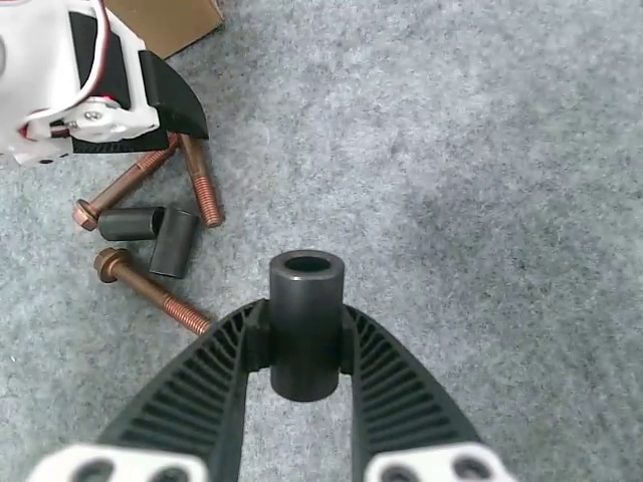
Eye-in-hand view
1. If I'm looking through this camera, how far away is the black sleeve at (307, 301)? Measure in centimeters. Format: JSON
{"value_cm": 11.0}
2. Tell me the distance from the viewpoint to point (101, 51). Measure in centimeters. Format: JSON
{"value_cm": 16.4}
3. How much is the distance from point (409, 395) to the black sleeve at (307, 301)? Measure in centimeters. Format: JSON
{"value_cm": 3.3}
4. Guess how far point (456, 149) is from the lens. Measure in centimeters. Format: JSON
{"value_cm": 22.2}
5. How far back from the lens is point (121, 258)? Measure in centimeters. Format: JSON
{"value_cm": 24.4}
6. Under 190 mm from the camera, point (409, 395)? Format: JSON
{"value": true}
